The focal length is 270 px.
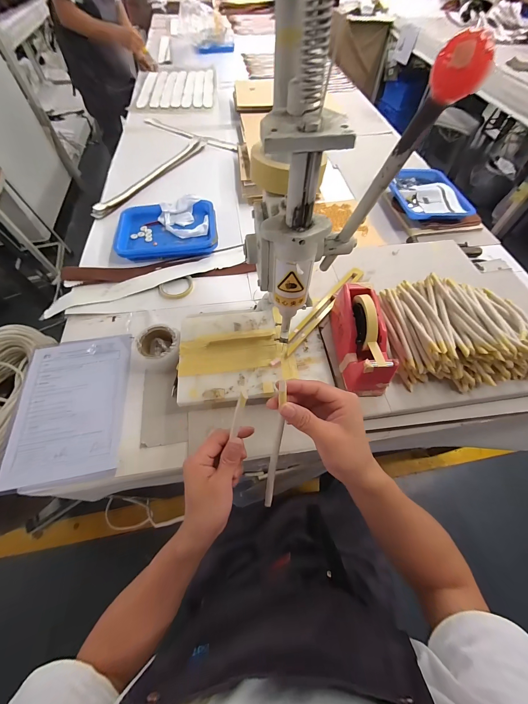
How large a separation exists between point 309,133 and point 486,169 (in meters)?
2.341

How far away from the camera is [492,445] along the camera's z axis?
29.37 inches

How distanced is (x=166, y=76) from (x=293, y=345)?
1815 millimetres

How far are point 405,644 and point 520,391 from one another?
0.452 metres

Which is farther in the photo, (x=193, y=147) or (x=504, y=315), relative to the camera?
(x=193, y=147)

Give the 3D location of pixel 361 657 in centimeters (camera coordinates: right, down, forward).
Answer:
(9.0, 28.3, 24.6)

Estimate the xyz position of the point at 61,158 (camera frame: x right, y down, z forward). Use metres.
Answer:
(-1.354, -1.291, 1.771)

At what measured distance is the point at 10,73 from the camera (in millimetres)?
1414

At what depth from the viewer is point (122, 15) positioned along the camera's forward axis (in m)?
1.365

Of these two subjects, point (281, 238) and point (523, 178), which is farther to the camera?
point (523, 178)

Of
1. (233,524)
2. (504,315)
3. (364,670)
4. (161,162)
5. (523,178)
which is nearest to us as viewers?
(364,670)

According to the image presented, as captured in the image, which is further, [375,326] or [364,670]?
[375,326]

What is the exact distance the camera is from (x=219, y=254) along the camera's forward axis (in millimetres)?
758

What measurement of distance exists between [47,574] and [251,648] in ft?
4.020

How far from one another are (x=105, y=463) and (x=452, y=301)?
705 mm

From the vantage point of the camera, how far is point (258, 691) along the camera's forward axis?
8.70 inches

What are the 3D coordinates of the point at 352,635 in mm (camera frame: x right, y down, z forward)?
(92, 295, 276)

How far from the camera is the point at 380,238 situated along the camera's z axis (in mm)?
811

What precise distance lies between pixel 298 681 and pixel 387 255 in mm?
767

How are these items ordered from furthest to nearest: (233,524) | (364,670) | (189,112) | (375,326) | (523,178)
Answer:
(523,178)
(189,112)
(233,524)
(375,326)
(364,670)

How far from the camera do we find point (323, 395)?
11.74 inches

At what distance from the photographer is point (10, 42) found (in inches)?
56.37

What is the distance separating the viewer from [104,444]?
0.504 metres
